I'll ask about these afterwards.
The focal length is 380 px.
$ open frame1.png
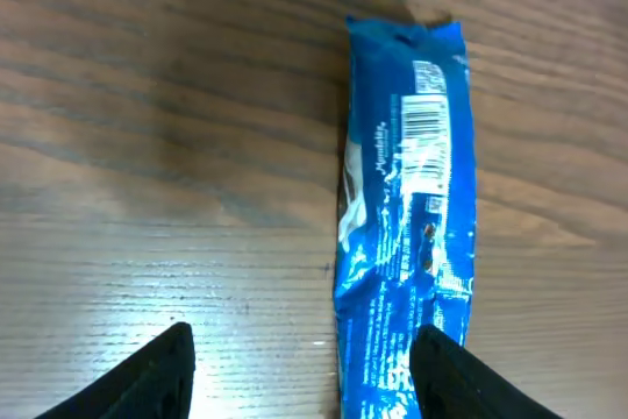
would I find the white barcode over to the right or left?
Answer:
Right.
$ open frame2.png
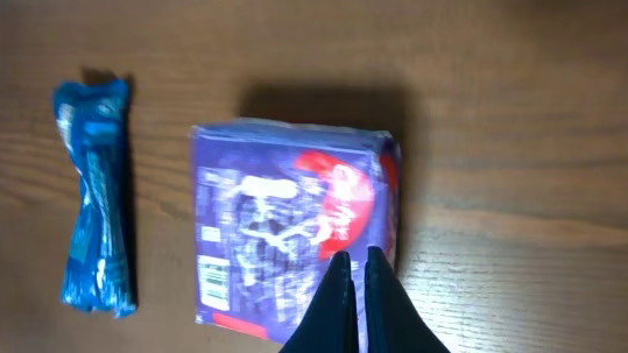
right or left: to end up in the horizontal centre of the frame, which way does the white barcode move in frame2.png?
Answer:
Right.
